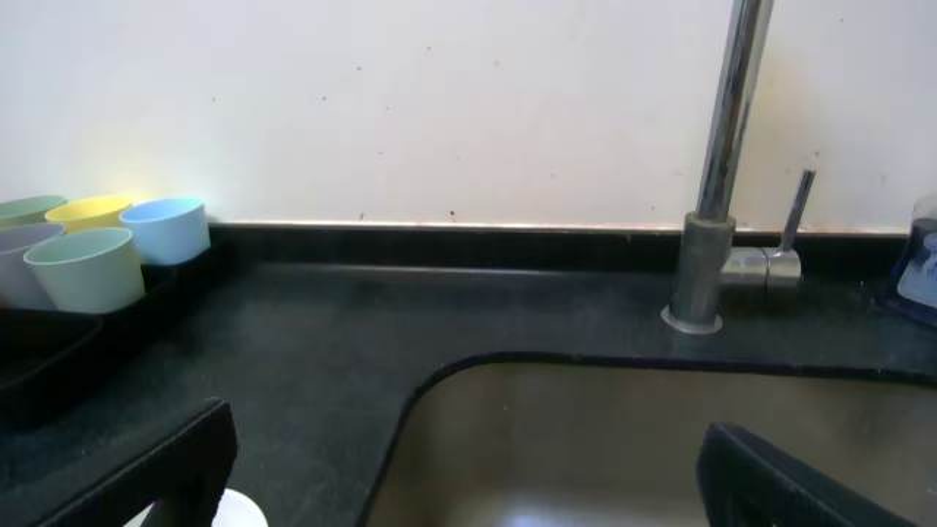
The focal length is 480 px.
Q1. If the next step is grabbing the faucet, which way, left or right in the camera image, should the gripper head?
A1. right

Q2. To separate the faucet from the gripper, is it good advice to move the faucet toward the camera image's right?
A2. yes

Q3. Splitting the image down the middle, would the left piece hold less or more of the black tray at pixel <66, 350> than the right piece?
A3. more

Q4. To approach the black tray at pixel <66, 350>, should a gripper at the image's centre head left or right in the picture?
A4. left

